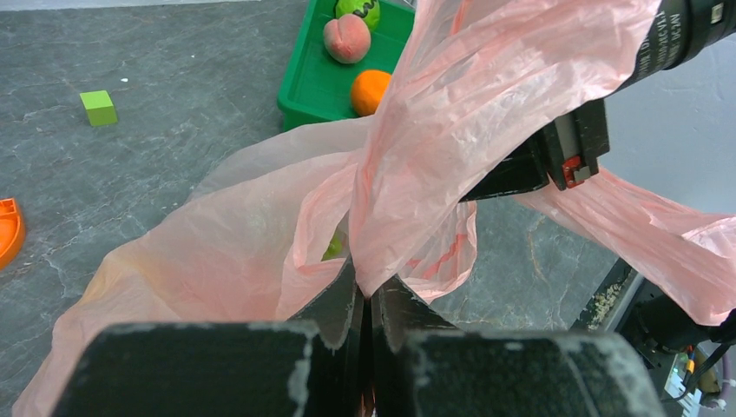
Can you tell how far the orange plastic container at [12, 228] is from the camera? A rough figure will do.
Around 30 centimeters

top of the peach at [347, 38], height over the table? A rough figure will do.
Around 7 centimeters

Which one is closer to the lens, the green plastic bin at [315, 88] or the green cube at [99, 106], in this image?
The green cube

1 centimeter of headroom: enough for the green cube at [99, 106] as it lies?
No

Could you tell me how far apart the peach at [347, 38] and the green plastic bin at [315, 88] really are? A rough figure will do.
Around 9 centimeters

